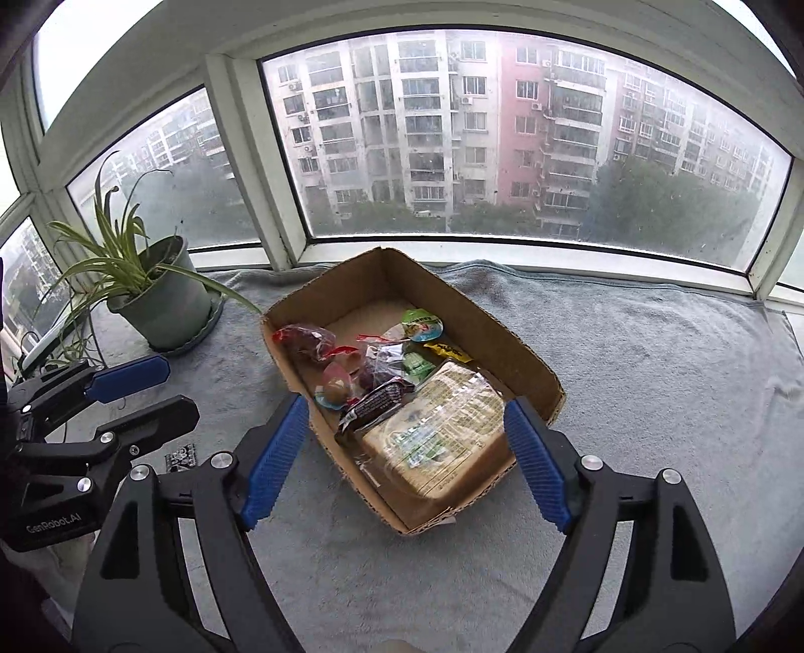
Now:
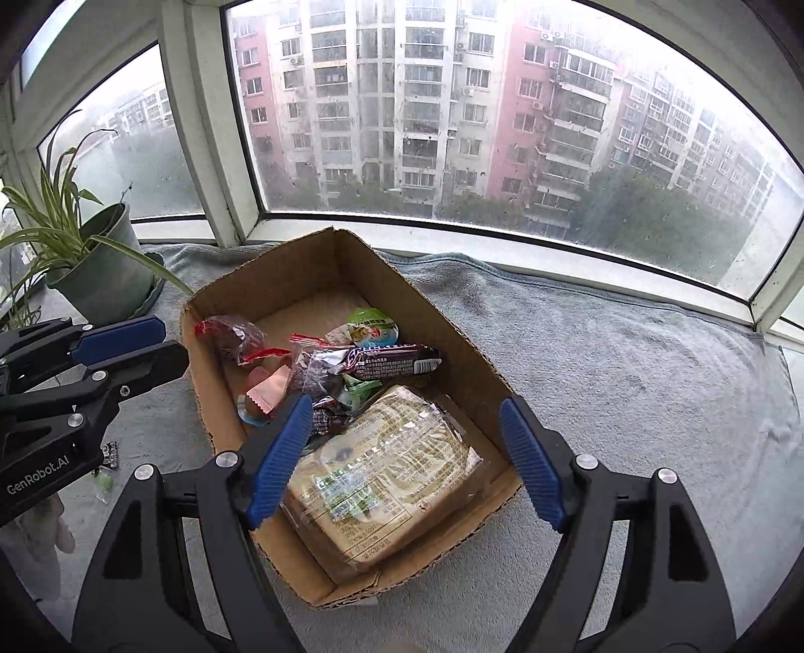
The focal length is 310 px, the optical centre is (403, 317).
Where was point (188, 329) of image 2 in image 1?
[268, 337]
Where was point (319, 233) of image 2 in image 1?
[369, 252]
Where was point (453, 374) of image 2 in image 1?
[490, 353]
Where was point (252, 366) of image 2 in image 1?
[327, 362]
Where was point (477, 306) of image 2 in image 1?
[502, 301]
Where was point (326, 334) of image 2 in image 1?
[385, 333]
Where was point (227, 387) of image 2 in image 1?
[302, 381]
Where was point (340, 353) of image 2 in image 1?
[400, 345]
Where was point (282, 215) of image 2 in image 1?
[327, 240]
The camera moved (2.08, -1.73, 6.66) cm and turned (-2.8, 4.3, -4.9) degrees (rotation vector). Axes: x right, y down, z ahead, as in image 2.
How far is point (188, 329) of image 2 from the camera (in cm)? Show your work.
Match in image 1: (268, 337)
Lens distortion: too large to triangulate
Estimated depth ≈ 21.0 cm
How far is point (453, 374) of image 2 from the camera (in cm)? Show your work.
Match in image 1: (490, 353)
Lens distortion: small
Without the rotation = (490, 353) rotated by (2.8, -4.3, 4.9) degrees = (462, 343)
Parallax in y = 343 - 374 = -31 px
Pixels from centre = 343 - 317 = 26 px
Depth = (focal length * move down - pixels from centre * move ahead) / parallax = (310 * (-1.73) - 26 * 6.66) / (-31) = (-536.3 - 173.16) / (-31) = -709.46 / (-31) = 22.9 cm
